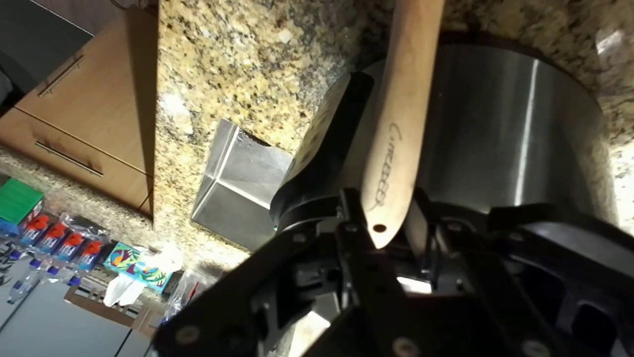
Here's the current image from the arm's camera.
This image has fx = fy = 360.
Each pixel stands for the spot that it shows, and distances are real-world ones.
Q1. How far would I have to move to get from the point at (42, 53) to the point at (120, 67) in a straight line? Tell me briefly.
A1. Estimated: 1172 millimeters.

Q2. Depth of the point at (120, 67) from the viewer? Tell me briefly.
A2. About 1291 millimeters from the camera.

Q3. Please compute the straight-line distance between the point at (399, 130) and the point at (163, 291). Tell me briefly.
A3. Around 1453 millimeters.

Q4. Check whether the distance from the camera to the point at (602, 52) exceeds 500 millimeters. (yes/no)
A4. No.

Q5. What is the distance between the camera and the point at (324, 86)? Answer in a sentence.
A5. The camera is 388 millimeters from the point at (324, 86).

